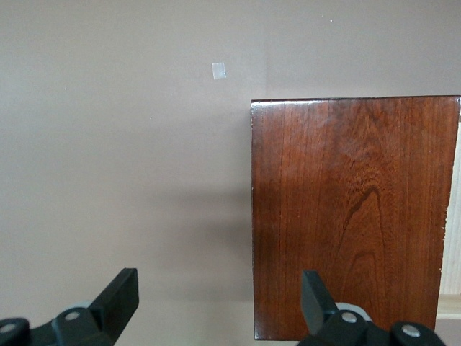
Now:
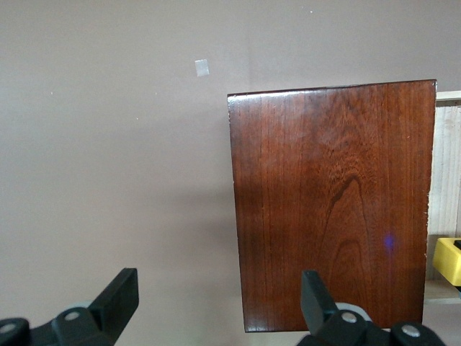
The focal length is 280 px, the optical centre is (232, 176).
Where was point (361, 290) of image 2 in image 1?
[374, 302]
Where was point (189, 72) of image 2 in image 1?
[206, 74]
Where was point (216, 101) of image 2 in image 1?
[231, 105]
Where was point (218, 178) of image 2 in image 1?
[229, 182]
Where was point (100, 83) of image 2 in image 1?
[115, 82]
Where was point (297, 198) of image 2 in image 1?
[315, 207]
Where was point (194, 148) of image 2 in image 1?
[207, 151]
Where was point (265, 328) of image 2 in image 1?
[275, 336]
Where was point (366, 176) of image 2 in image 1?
[385, 188]
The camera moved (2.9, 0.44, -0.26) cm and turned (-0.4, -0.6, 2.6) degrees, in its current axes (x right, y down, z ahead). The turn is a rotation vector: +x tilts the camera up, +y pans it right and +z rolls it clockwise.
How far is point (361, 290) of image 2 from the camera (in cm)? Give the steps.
Match in image 1: (374, 302)
Lens distortion: small
With the camera's turn undone = (374, 302) rotated by (0.4, 0.6, -2.6) degrees = (383, 294)
Shift in x = 383 − 361 = 22 px
Pixels from centre = 383 − 232 = 151 px
Depth = (focal length × move right − pixels from centre × move ahead) / shift = (280 × 2.9 − 151 × (-0.26)) / 22 = (812 − (-39.26)) / 22 = 851.26 / 22 = 38.7 cm
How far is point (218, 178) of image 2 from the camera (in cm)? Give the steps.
Match in image 1: (229, 182)
Lens distortion: small
With the camera's turn undone = (229, 182) rotated by (0.4, 0.6, -2.6) degrees = (232, 180)
Shift in x = 232 − 218 = 14 px
Pixels from centre = 232 − 232 = 0 px
Depth = (focal length × move right − pixels from centre × move ahead) / shift = (280 × 2.9 − 0 × (-0.26)) / 14 = (812 − 0) / 14 = 812 / 14 = 58.0 cm
